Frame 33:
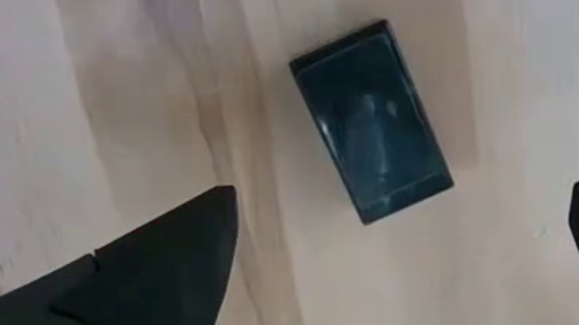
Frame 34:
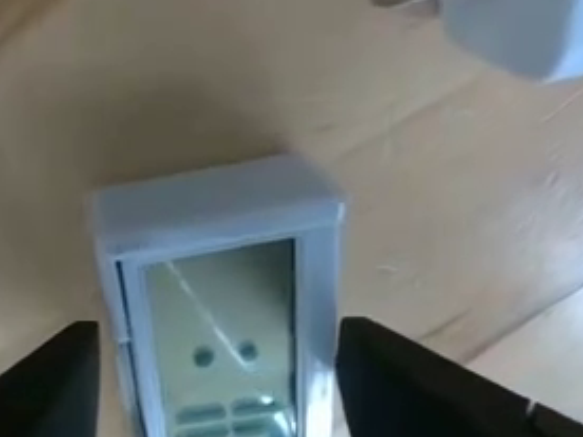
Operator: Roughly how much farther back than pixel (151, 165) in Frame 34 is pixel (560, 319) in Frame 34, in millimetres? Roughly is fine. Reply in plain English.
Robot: Pixel (560, 319) in Frame 34 is farther by 46 millimetres.
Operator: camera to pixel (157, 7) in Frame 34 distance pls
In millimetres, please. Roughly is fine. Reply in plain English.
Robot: 93 millimetres, roughly.
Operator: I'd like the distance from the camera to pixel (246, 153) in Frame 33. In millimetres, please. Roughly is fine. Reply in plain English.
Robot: Around 187 millimetres.
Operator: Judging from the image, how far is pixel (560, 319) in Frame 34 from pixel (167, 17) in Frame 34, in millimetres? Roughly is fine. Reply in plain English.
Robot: 101 millimetres or so.
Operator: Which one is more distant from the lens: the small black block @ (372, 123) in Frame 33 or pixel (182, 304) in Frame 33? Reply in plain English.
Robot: Looks like the small black block @ (372, 123) in Frame 33.
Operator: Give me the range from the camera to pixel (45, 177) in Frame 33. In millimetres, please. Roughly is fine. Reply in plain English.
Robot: Its depth is about 189 millimetres.
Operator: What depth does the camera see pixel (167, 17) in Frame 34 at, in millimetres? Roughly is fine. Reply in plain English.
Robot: About 95 millimetres.
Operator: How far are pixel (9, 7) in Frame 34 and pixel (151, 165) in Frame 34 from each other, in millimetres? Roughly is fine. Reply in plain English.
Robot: My estimate is 30 millimetres.
